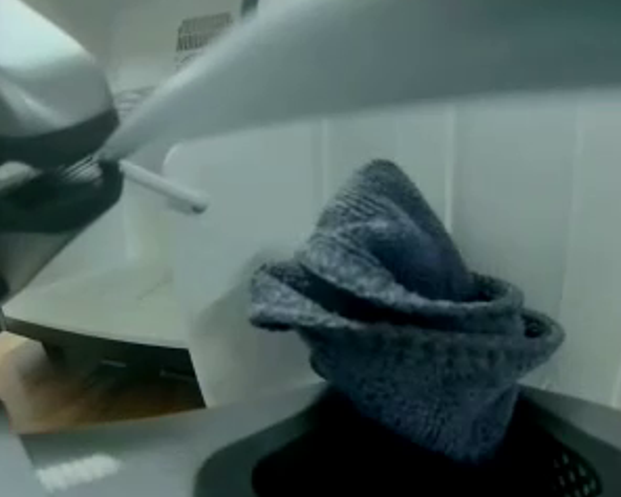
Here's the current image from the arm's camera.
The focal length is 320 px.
the spot at pixel (156, 252) range from camera ... 20.1 inches
dist the spot at pixel (204, 185) to the blue-grey cloth seen at (399, 307) ... 3.5 inches
the spot at pixel (227, 147) farther than the spot at pixel (607, 414) by ... 2.8 inches
straight-line distance the spot at pixel (405, 267) to the spot at pixel (227, 147) ... 3.3 inches
farther object (the spot at pixel (204, 185) | the blue-grey cloth seen at (399, 307)) ... the spot at pixel (204, 185)
the spot at pixel (189, 372) distance to camera ... 11.2 inches
